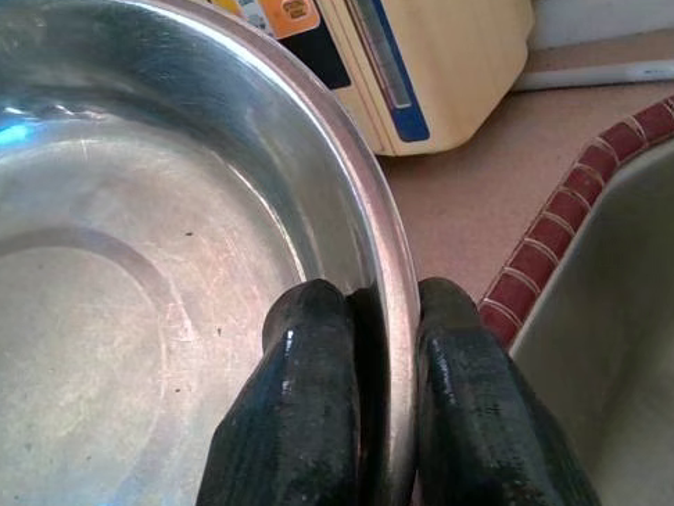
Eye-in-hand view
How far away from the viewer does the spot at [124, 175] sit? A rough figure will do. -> about 5 inches
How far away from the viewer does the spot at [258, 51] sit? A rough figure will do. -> about 4 inches
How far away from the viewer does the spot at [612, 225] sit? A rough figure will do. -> about 11 inches
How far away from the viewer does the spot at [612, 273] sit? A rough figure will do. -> about 11 inches
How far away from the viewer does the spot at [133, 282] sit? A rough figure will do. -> about 5 inches
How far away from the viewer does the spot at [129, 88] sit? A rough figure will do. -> about 5 inches
